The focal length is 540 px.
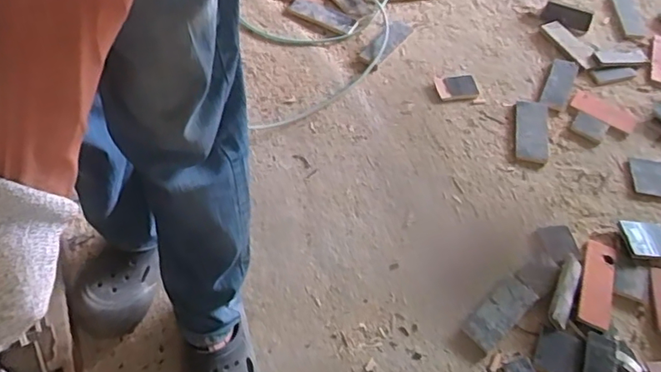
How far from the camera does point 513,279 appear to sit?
1.033m

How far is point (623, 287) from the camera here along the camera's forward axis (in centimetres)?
103.7

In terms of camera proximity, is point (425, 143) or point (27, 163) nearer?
point (27, 163)

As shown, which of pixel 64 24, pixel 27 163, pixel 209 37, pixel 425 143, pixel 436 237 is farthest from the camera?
pixel 425 143

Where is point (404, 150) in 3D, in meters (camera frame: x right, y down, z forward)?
(0.169, -0.082, 1.227)

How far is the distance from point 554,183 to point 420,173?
0.300 m

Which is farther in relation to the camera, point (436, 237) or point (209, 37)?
point (436, 237)

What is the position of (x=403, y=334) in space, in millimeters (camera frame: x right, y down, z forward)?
(130, 264, 985)

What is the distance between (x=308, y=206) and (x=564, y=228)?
1.726 feet

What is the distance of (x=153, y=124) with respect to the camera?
0.550 meters

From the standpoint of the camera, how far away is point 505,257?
105.8 centimetres

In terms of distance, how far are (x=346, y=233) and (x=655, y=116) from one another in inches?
32.79

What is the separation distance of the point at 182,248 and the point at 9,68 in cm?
47.6

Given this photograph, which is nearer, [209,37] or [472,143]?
[209,37]

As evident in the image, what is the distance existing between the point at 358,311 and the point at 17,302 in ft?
2.388

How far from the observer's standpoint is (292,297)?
3.321 feet

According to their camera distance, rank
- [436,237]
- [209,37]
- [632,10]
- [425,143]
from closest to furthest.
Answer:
[209,37] → [436,237] → [425,143] → [632,10]

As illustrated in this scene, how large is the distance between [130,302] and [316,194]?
0.410 meters

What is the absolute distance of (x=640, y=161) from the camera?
1.218m

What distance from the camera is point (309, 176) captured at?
116.7 centimetres

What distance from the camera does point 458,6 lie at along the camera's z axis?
59.78 inches

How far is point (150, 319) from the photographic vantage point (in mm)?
970

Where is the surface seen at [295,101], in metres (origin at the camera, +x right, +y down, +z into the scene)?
(-0.085, -0.205, 1.294)
